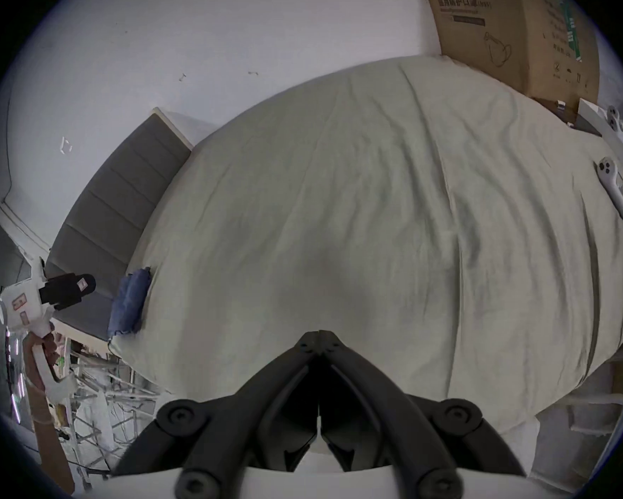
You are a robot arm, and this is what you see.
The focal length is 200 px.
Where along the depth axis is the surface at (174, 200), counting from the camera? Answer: The surface at (174, 200) appears at a camera distance of 0.609 m.
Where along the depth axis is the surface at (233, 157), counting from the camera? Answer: The surface at (233, 157) appears at a camera distance of 0.521 m.
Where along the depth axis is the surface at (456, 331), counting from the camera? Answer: The surface at (456, 331) appears at a camera distance of 0.137 m.
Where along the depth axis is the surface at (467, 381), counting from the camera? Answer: The surface at (467, 381) appears at a camera distance of 0.110 m.
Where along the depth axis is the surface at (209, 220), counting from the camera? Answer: The surface at (209, 220) appears at a camera distance of 0.392 m.
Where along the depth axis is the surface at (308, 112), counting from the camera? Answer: The surface at (308, 112) appears at a camera distance of 0.476 m.
